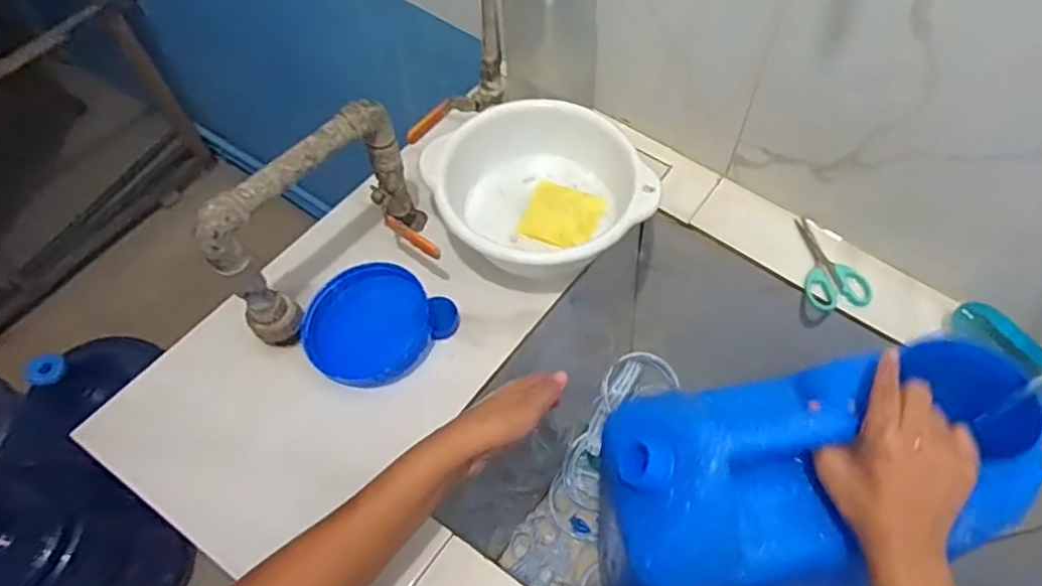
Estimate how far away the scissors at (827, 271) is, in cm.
66.0
